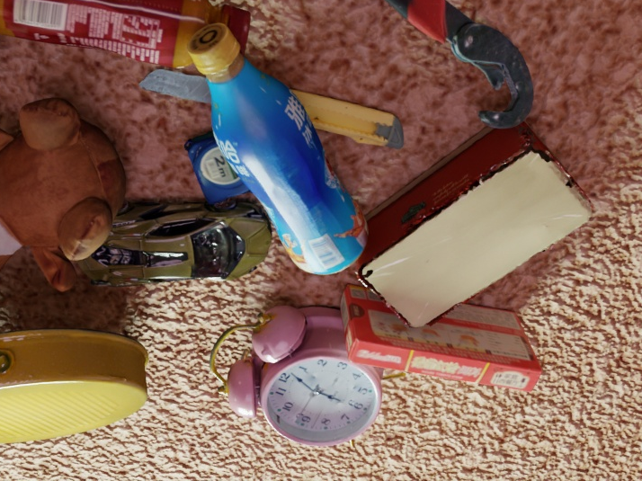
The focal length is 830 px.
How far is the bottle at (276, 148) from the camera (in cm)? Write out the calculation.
Opposite edges: (205, 25), (341, 270)
Real size: about 19.7 cm
Apparent size = sqrt((341 - 205)^2 + (270 - 25)^2) = 280 px
Depth = focal length * real size / apparent size = 830 * 19.7 / 280 = 58.4 cm
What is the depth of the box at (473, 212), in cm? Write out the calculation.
Opposite edges: (368, 287), (558, 161)
Real size: about 17.3 cm
Apparent size = sqrt((558 - 368)^2 + (287 - 161)^2) = 228 px
Depth = focal length * real size / apparent size = 830 * 17.3 / 228 = 63.0 cm
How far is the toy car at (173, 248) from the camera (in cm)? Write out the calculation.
Opposite edges: (78, 262), (263, 259)
Real size: about 14.8 cm
Apparent size = sqrt((263 - 78)^2 + (262 - 259)^2) = 185 px
Depth = focal length * real size / apparent size = 830 * 14.8 / 185 = 66.4 cm
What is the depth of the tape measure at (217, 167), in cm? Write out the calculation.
Opposite edges: (202, 134), (228, 199)
Real size: about 5.4 cm
Apparent size = sqrt((228 - 202)^2 + (199 - 134)^2) = 70 px
Depth = focal length * real size / apparent size = 830 * 5.4 / 70 = 64.0 cm
